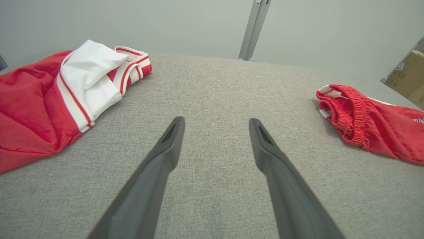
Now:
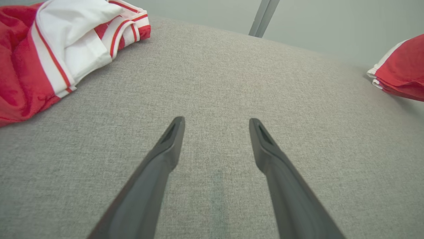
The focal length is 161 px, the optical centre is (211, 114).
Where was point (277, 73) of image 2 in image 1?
[262, 92]
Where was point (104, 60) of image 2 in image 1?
[116, 98]
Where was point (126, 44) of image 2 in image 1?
[132, 82]
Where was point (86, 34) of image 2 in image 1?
[100, 78]
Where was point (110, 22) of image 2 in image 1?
[119, 67]
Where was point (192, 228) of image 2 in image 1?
[197, 230]
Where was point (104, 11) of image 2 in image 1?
[114, 60]
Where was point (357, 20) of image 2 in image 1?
[336, 32]
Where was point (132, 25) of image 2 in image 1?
[136, 66]
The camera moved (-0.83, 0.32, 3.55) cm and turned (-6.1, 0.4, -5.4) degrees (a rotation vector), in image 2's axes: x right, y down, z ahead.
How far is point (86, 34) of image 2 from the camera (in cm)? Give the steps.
Same point in image 1: (100, 78)
Lens distortion: too large to triangulate
Depth ≈ 16.9 cm
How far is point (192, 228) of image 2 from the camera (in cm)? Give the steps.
Same point in image 1: (197, 230)
Lens distortion: small
Corrected for the turn = (197, 230) rotated by (6.1, -0.4, 5.4) degrees = (187, 204)
Disparity in y = 204 − 228 = -24 px
Pixels from centre = 204 − 114 = 90 px
Depth = (focal length × move down − pixels from centre × move ahead) ÷ disparity = (161 × 0.32 − 90 × 3.55) ÷ (-24) = (51.52 − 319.5) ÷ (-24) = -267.98 ÷ (-24) = 11.2 cm
